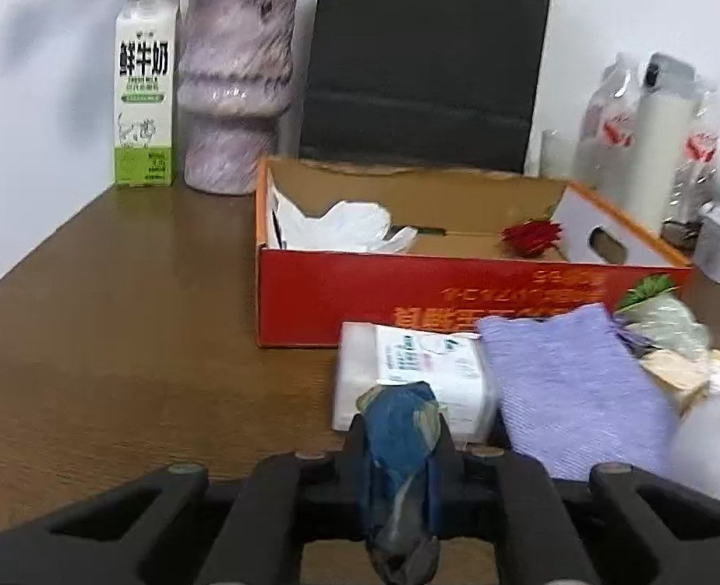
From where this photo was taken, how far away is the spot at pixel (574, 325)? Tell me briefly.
About 34.6 centimeters.
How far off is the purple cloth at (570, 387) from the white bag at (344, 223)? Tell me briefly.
Roughly 26.6 centimeters in a straight line.
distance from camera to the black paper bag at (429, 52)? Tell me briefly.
It's 58.3 centimeters away.
